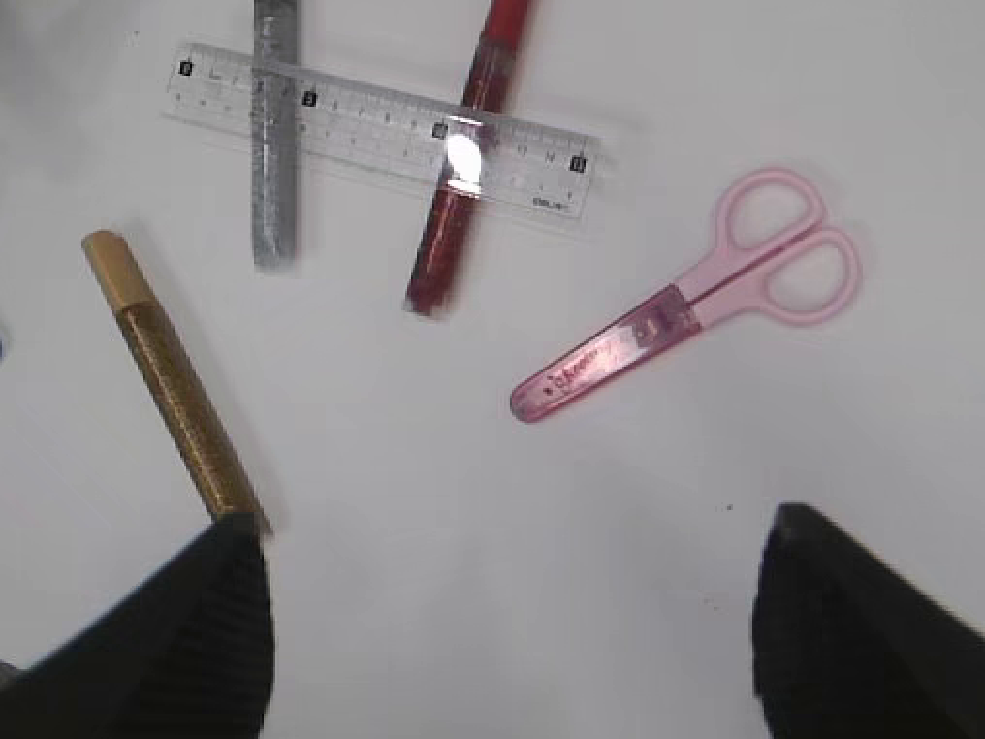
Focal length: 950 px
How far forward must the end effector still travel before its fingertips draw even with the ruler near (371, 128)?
9.2 inches
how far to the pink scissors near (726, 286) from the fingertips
8.3 inches
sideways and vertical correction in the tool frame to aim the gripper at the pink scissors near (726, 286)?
right 3.0 inches, down 1.6 inches
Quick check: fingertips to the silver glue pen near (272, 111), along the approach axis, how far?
9.7 inches
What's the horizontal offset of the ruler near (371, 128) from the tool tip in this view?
left 1.7 inches
